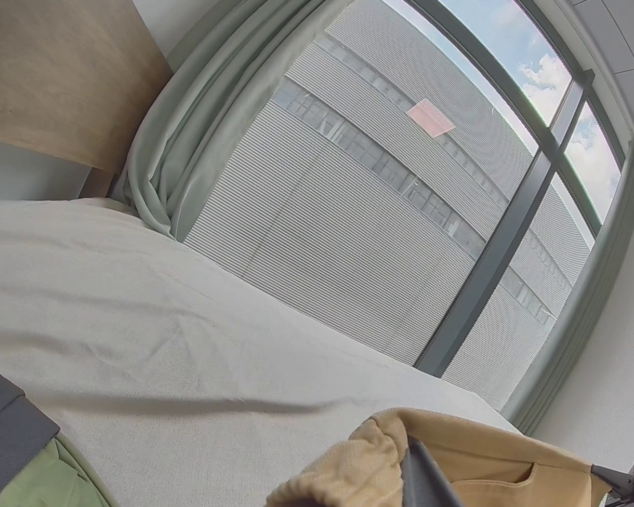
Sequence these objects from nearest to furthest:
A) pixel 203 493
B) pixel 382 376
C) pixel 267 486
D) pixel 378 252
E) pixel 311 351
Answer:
pixel 203 493 < pixel 267 486 < pixel 311 351 < pixel 382 376 < pixel 378 252

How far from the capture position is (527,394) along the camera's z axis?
1.163 m

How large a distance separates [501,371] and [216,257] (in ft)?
5.416

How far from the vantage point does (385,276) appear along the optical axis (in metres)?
1.212

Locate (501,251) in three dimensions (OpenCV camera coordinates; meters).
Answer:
(0.956, -0.042, 1.203)

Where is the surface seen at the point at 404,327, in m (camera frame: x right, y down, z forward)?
(0.428, 0.368, 1.258)

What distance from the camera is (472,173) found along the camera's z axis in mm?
1244

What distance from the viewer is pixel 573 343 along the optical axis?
120.2cm

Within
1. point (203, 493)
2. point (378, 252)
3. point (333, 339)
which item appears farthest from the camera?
point (378, 252)

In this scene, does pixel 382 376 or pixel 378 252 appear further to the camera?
pixel 378 252

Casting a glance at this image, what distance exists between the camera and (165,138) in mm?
802

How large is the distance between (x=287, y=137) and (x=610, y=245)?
7.239 feet

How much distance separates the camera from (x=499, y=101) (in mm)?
1230

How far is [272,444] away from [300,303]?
2.837 feet

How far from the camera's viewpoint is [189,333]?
0.426m

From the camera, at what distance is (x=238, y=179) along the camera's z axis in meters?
1.055

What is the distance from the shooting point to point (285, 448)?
28.0cm

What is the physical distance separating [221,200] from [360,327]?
801 mm

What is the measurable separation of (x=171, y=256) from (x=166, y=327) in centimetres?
40.0

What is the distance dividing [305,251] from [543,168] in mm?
1458

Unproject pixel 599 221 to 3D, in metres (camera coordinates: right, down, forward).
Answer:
(2.087, -0.355, 1.332)

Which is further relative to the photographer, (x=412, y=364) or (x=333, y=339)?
(x=412, y=364)
